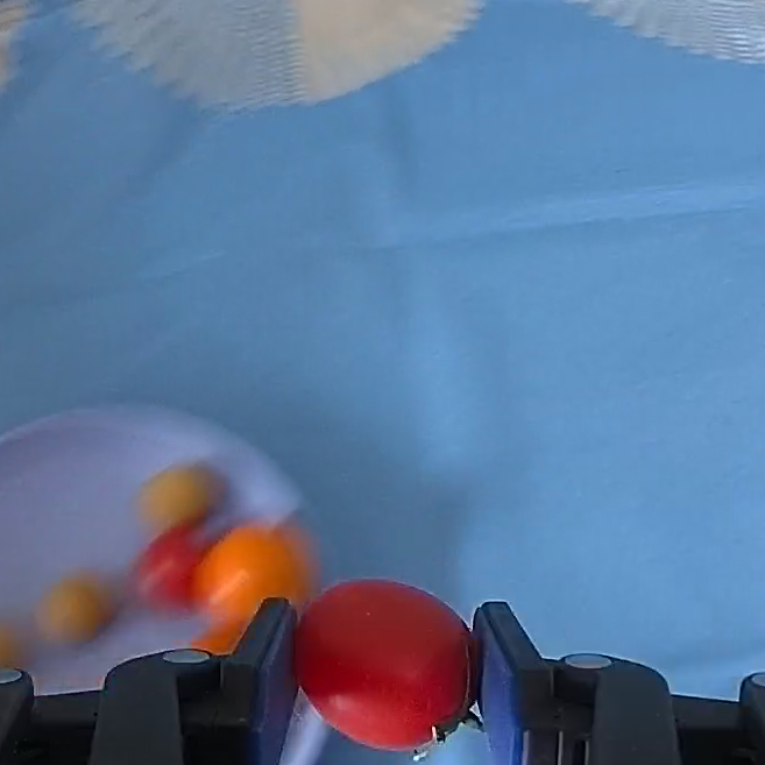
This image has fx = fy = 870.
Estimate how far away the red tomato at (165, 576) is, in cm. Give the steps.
Real span ≈ 3.2 cm
Endpoints: (158, 608), (177, 526)
Span in the image = √((177 - 158)² + (608 - 526)²) = 84 px
Distance = focal length · real span / span in the image = 870 · 3.2 / 84 = 33.1 cm
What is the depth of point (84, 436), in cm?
34.3
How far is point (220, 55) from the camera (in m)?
0.468
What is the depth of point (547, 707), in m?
0.104
